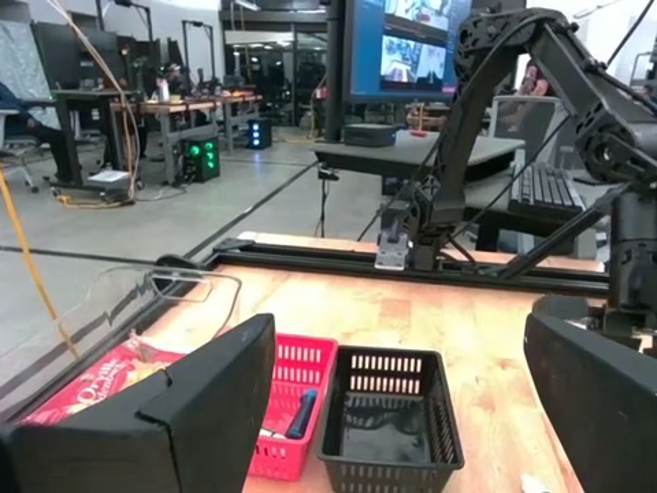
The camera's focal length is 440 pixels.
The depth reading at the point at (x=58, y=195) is 4.1 m.
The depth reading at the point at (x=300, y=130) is 5.7 m.
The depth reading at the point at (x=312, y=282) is 0.7 m.
